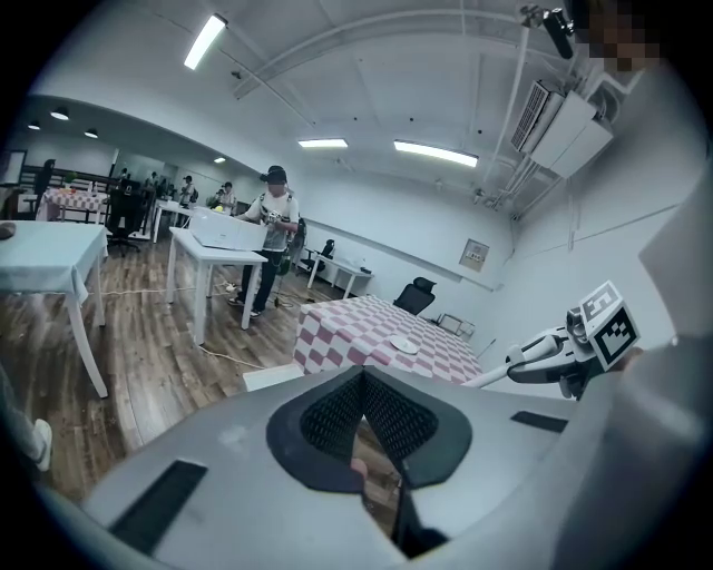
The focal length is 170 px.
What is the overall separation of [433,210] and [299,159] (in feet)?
12.323

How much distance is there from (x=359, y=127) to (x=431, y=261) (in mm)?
2895

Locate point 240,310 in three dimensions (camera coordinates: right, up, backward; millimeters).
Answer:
(-1392, -296, -1694)

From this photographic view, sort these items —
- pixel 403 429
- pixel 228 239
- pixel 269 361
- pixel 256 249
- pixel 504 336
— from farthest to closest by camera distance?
pixel 504 336
pixel 256 249
pixel 269 361
pixel 228 239
pixel 403 429

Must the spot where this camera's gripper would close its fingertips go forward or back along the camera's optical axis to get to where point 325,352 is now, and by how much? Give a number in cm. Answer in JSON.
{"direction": "forward", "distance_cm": 62.9}

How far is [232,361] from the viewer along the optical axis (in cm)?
104.8

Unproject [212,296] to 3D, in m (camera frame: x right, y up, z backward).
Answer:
(-1.781, -0.148, -1.638)

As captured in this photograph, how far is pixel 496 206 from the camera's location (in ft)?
8.476

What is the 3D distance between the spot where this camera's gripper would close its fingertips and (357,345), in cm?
59.8

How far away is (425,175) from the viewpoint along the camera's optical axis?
9.713 feet

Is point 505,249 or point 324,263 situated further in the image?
point 324,263

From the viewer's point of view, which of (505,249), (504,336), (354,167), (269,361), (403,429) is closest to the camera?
(403,429)

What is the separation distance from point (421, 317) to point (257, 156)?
5044 millimetres

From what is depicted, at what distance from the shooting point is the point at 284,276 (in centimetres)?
343.8

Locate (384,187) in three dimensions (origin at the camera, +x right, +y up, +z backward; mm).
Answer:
(542, 2187, -3477)

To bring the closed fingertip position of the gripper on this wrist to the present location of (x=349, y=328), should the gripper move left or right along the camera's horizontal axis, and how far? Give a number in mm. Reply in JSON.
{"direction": "left", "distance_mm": 62}

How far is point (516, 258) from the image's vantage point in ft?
7.655

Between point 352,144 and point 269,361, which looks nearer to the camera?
point 269,361

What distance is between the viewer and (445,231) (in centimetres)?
309.0

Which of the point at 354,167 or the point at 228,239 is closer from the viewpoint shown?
the point at 228,239

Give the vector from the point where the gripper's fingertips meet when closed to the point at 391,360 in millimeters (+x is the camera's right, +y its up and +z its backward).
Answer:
(116, -252, -529)

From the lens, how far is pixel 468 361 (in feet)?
2.909

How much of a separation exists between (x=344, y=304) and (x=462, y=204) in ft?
10.946

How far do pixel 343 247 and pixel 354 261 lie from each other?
2.294 ft

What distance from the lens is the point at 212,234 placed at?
3.145 ft

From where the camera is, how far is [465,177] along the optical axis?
2473 mm

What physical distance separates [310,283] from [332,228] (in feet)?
5.134
